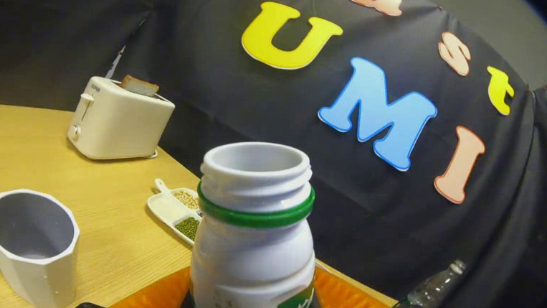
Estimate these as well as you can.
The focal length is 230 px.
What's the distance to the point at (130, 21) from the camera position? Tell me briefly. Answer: About 82.6 centimetres.
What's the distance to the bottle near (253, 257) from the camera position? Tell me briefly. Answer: About 7.7 centimetres.
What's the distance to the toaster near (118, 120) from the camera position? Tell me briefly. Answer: About 45.0 centimetres.
